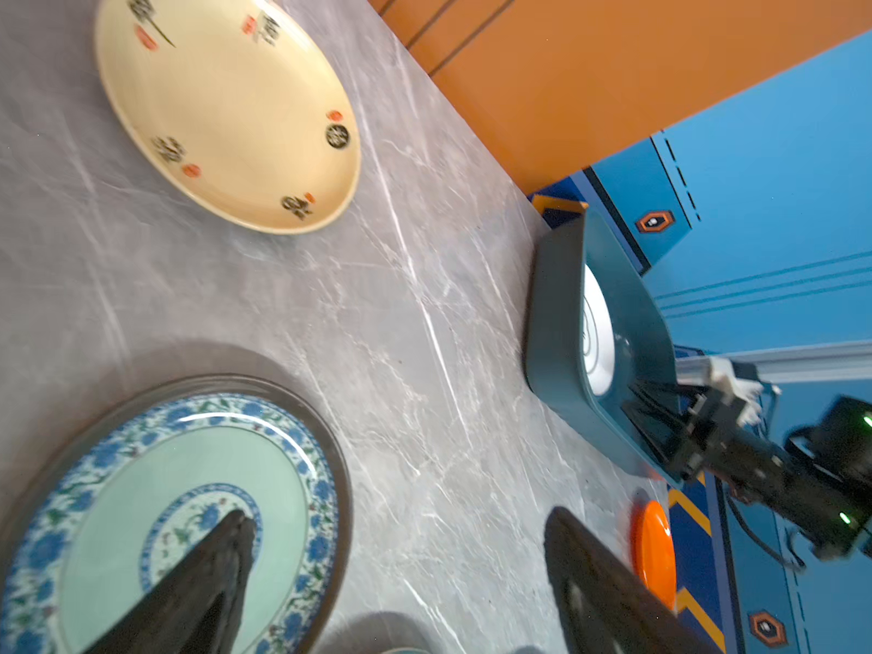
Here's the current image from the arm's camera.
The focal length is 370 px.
Which way and how far, on each of its three axes, should the hand travel to reach the yellow plate located at (225, 89)? Measure in centimetres. Number only. Positive means right and down and forward. Answer: (-10.6, -10.6, 20.7)
Report the distance the patterned plate located at (218, 443) lies ahead of the fingertips along the gripper's heading. Measure in centimetres. Number only. Answer: 8.3
is it lined up with the patterned plate located at (218, 443) within 5 cm or not
(Y/N) Answer: N.
does the dark teal plastic bin located at (581, 241) fall within 49 cm of gripper tips
(Y/N) Answer: Y.
